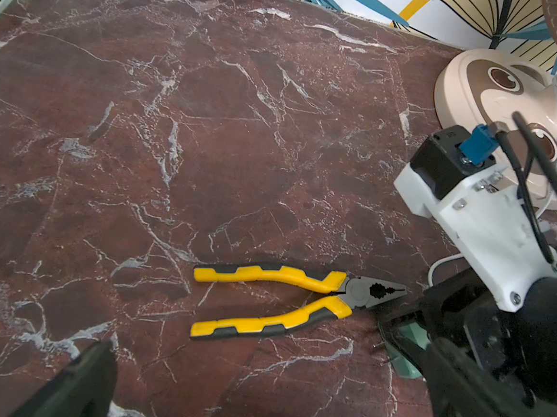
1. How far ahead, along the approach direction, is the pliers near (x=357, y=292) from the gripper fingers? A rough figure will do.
approximately 5 in
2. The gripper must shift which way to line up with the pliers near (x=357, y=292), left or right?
right
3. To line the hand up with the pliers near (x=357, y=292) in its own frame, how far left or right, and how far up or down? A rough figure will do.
right 3 in, down 4 in
